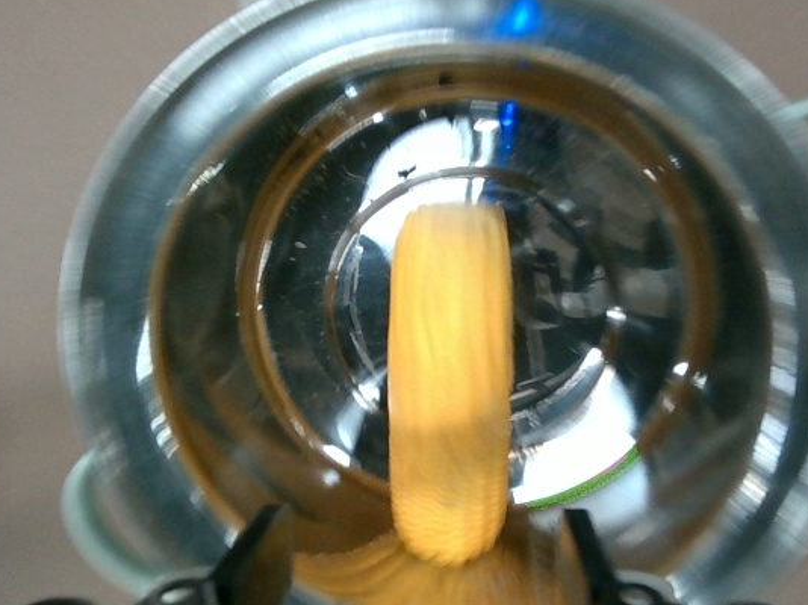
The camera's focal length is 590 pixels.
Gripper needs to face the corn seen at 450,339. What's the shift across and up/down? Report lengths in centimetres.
0.5 cm right; 4.8 cm up
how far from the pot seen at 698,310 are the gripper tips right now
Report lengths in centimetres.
15.8 cm
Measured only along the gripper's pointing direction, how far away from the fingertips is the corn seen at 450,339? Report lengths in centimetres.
4.5 cm
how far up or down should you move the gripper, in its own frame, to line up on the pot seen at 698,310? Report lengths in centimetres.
5.3 cm up
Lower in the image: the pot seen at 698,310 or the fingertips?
the fingertips
